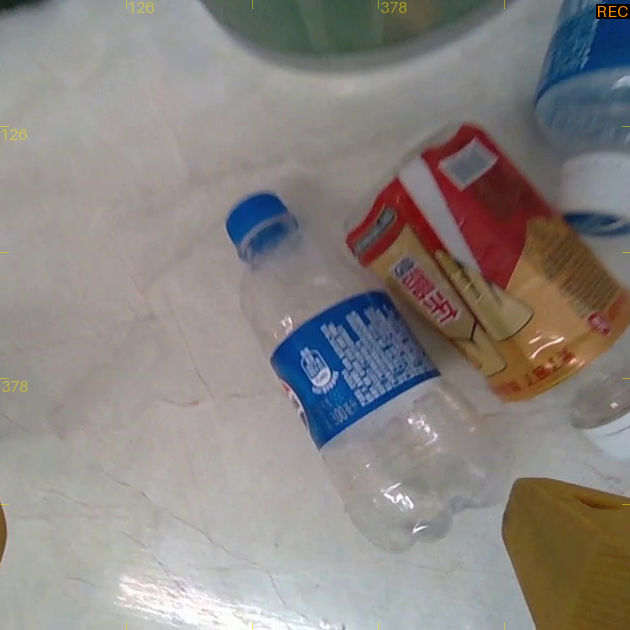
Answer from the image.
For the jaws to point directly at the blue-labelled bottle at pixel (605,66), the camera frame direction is up.
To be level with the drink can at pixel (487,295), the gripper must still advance 0.091 m.
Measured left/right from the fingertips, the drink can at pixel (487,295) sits 0.080 m to the right.
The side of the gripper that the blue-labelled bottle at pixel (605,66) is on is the right.
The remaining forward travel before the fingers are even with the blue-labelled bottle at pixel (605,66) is 0.121 m.
